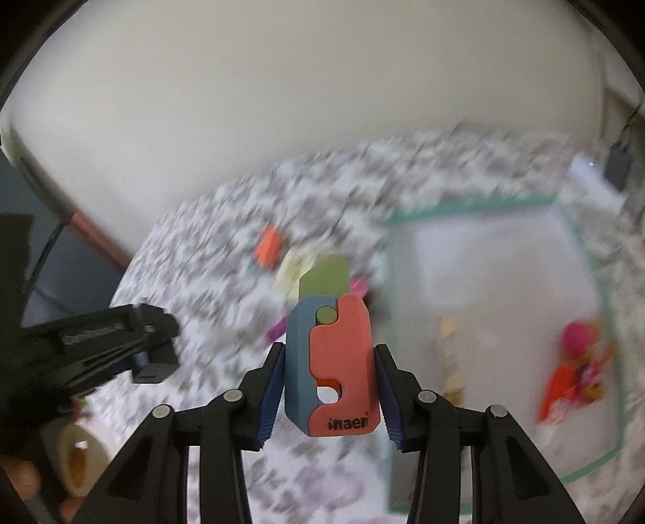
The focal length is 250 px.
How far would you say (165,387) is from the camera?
1.020 ft

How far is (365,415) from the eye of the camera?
89 mm

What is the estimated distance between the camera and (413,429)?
63mm

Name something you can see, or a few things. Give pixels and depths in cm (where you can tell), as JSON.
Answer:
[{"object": "pink-and-orange toy", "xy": [573, 375]}, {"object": "gold bar", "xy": [450, 343], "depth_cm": 18.6}]

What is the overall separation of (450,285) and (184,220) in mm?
682

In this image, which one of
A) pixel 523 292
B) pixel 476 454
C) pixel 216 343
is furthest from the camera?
pixel 216 343

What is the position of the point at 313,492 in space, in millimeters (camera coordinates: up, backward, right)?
(-198, -174, -12)

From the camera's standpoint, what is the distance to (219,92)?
0.408 meters

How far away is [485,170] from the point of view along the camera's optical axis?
0.958ft

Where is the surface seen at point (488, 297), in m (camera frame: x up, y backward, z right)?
(-0.013, -0.209, 0.161)

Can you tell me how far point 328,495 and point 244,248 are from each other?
0.375 m

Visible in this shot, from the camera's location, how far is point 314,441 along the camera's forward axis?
0.671 ft

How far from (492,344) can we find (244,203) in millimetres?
507

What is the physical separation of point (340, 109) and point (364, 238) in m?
0.316

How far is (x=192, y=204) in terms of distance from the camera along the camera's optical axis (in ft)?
2.121

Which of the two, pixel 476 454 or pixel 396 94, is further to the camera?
pixel 396 94

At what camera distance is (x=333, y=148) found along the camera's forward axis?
0.479m

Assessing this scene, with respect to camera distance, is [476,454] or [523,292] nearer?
[476,454]
